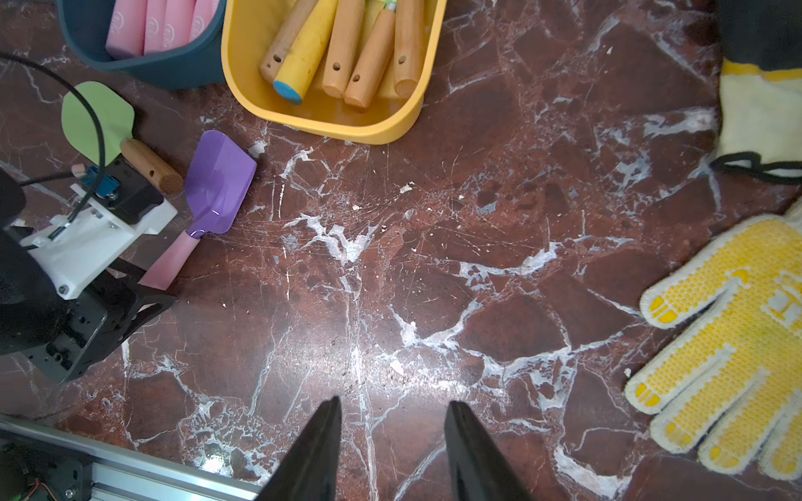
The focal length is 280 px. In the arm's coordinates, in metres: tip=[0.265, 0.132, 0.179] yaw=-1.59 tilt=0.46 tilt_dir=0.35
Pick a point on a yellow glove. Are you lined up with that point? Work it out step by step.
Yellow glove: pixel (722, 378)
Where the gripper would land: (426, 303)
Error right in the picture ≈ 0.235 m
Error up in the picture ≈ -0.045 m
Picture right, in the arm's axes = (cos(yaw), sin(yaw)) = (cos(-1.59), sin(-1.59)) = (-0.019, -1.000)
Picture up, in the arm's axes = (-sin(yaw), cos(yaw)) = (1.000, -0.019)
Move = error right · picture right + error up · picture up = 0.235 · (-0.019, -1.000) + (-0.045) · (1.000, -0.019) = (-0.049, -0.234) m
Goal = tip + move = (0.265, 0.132) + (-0.049, -0.234) = (0.216, -0.102) m
Length of the move = √((-0.049)² + (-0.234)²) = 0.239 m
Lined up (within 0.02 m)? 0.239 ≥ 0.02, so no
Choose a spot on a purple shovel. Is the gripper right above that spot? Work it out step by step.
Purple shovel: pixel (221, 168)
Where the gripper would land: (426, 303)
Error right in the picture ≈ -0.201 m
Error up in the picture ≈ 0.121 m
Picture right, in the arm's axes = (cos(yaw), sin(yaw)) = (cos(-1.59), sin(-1.59)) = (-0.019, -1.000)
Picture up, in the arm's axes = (-sin(yaw), cos(yaw)) = (1.000, -0.019)
Move = error right · picture right + error up · picture up = -0.201 · (-0.019, -1.000) + 0.121 · (1.000, -0.019) = (0.125, 0.199) m
Goal = tip + move = (0.265, 0.132) + (0.125, 0.199) = (0.390, 0.331) m
Length of the move = √(0.125² + 0.199²) = 0.235 m
Lined up (within 0.02 m)? 0.235 ≥ 0.02, so no
